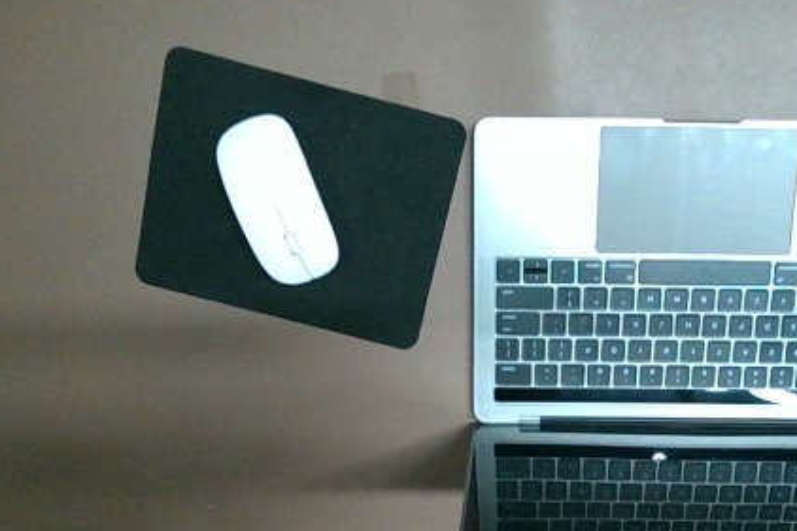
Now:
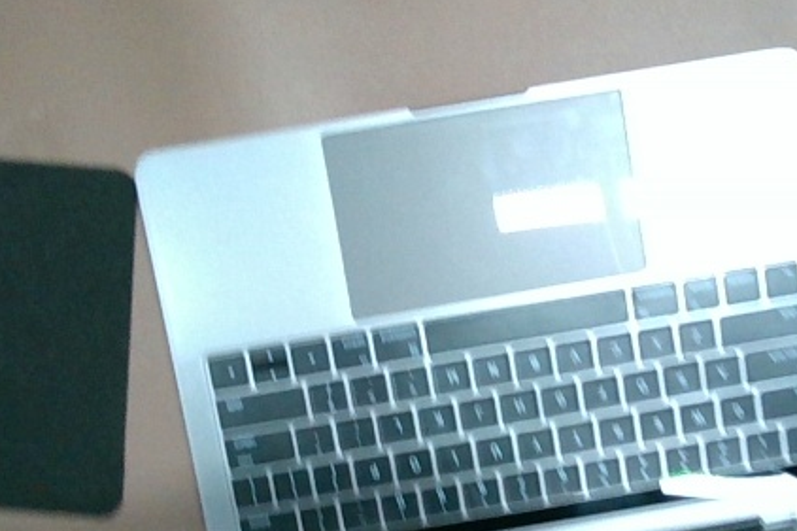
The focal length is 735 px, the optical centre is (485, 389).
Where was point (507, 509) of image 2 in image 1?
[664, 386]
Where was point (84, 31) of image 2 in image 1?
[453, 20]
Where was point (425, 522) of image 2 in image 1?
[612, 385]
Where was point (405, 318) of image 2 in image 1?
[628, 257]
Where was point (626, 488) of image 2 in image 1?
[741, 387]
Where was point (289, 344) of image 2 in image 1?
[551, 260]
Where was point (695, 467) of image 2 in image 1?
[787, 382]
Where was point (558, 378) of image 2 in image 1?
[715, 311]
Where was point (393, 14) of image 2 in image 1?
[664, 48]
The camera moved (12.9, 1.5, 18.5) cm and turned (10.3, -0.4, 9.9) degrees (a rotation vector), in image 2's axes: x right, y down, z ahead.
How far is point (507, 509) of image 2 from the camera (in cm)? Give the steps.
In image 1: (664, 386)
Lens distortion: small
Without the rotation = (664, 386) rotated by (-10.3, 0.4, -9.9) degrees = (680, 487)
Shift in x = 680 - 507 = 173 px
Pixels from centre = 680 - 485 = 195 px
Depth = (focal length * move right - pixels from centre * move ahead) / shift = (735 * 12.9 - 195 * 18.5) / 173 = (9481.5 - 3607.5) / 173 = 5874 / 173 = 34.0 cm
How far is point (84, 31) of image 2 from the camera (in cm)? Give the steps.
In image 1: (453, 20)
Lens distortion: small
Without the rotation = (453, 20) rotated by (-10.3, 0.4, -9.9) degrees = (412, 182)
Shift in x = 412 - 84 = 328 px
Pixels from centre = 412 - 485 = -73 px
Depth = (focal length * move right - pixels from centre * move ahead) / shift = (735 * 12.9 - (-73) * 18.5) / 328 = (9481.5 - (-1350.5)) / 328 = 10832 / 328 = 33.0 cm
